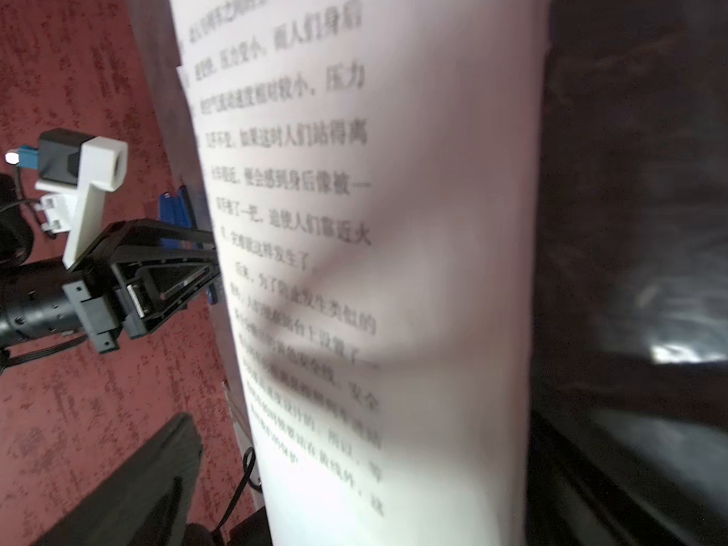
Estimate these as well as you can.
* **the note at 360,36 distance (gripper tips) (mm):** 89
